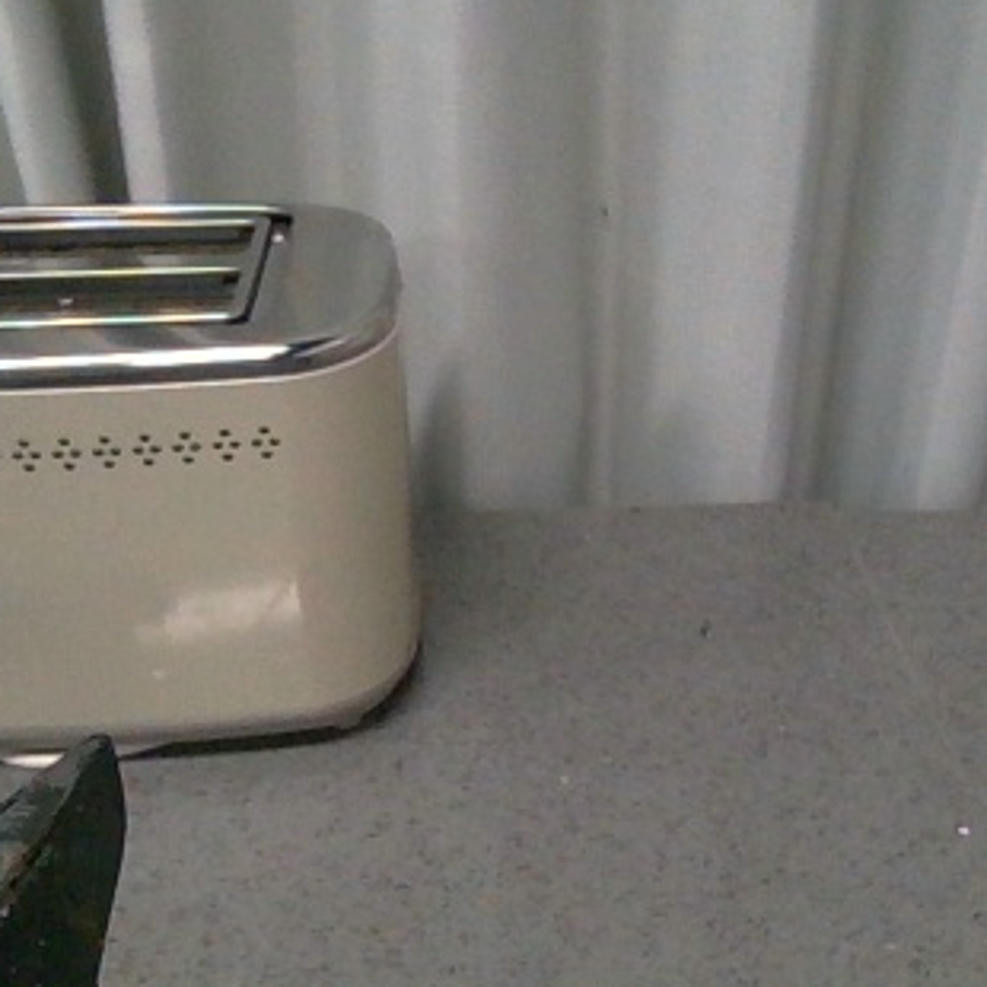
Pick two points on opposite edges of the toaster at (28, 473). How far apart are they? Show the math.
Actual size: about 21.9 cm
Edges: (14, 211), (44, 749)
Apparent size = sqrt((44 - 14)^2 + (749 - 211)^2) = 539 px
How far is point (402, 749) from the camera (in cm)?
51.8
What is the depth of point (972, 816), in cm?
48.3
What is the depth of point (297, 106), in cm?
63.3
